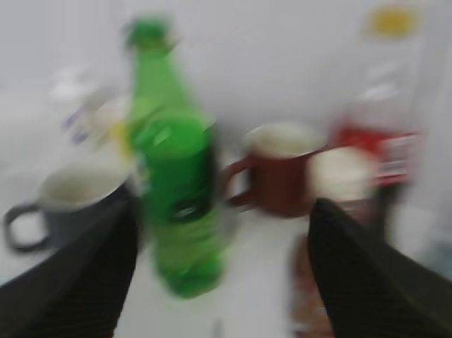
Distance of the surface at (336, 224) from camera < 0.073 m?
no
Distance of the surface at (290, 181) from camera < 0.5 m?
yes
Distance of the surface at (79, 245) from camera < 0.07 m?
no
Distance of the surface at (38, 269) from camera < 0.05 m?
no
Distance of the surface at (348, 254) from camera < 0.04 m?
no
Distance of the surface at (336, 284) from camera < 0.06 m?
no
